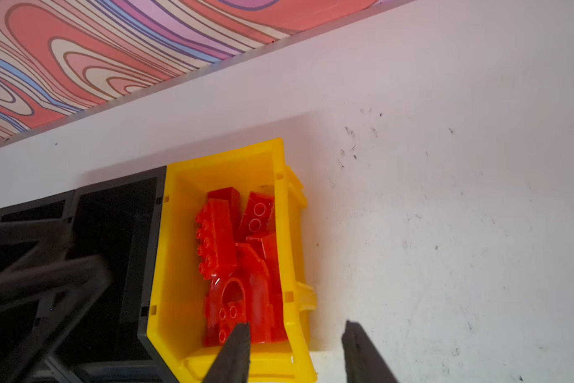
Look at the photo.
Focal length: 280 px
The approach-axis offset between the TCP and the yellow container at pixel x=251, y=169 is 0.185m.
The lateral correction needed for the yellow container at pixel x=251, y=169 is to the left.
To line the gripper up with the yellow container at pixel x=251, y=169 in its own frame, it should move 0.037m to the left and 0.029m down.
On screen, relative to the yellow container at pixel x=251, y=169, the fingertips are lower.
